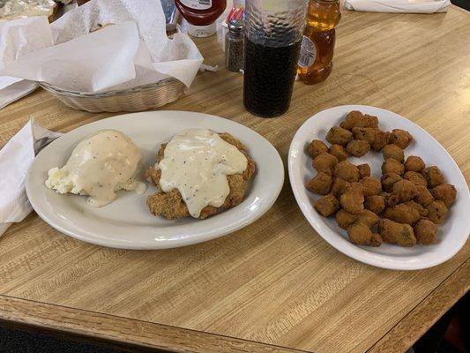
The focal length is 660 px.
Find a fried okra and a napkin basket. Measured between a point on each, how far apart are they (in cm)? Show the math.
Fried okra: pixel (396, 233), depth ≈ 75.9 cm
Napkin basket: pixel (121, 97), depth ≈ 88.7 cm
Offset in the image plane ≈ 37.9 cm
Depth offset = 88.7 - 75.9 = 12.8 cm
Total distance = sqrt(offset in the image plane^2 + depth offset^2) = sqrt(37.9^2 + 12.8^2) = 40.0 cm
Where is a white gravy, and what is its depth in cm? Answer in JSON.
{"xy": [99, 168], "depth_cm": 79.5}
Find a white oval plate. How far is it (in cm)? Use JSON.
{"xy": [131, 205], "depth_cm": 80.6}
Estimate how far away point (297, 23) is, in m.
0.844
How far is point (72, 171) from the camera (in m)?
0.792
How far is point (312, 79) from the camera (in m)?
1.009
